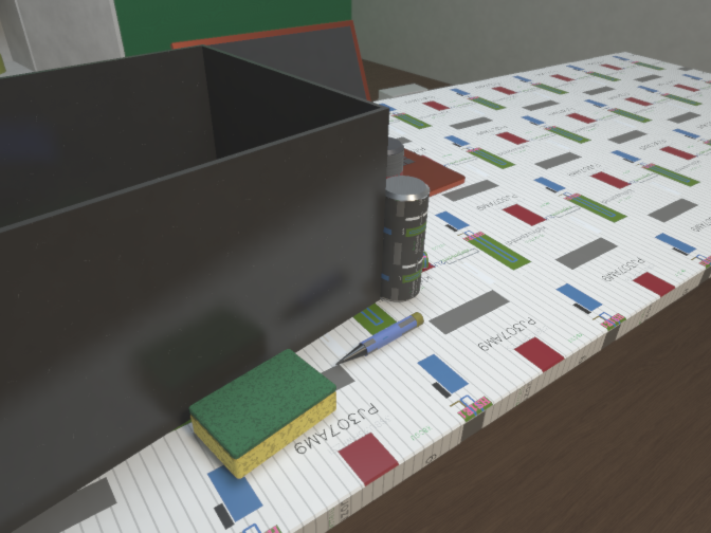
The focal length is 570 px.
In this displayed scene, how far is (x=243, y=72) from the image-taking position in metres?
0.64

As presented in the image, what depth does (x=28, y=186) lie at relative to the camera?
23.96 inches

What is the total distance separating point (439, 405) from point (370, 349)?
0.09 metres

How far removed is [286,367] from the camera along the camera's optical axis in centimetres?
50.4

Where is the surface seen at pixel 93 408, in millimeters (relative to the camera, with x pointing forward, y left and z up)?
(417, 188, -102)

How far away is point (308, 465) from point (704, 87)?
1438 mm

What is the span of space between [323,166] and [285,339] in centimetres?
17.1

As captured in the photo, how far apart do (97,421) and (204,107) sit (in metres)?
0.43

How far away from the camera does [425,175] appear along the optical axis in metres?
0.89

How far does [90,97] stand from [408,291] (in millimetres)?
398

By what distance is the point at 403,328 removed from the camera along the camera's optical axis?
1.895ft

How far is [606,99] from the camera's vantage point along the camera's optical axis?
1270 millimetres

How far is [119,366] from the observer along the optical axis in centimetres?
41.7

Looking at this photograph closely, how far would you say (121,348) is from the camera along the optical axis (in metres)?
0.41

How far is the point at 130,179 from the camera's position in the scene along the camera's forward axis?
2.251ft

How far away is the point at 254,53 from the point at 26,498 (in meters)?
0.67

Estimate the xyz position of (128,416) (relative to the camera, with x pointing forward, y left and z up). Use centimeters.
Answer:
(44.3, 17.3, -11.5)

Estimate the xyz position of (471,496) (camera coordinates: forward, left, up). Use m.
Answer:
(1.403, -0.291, -0.577)
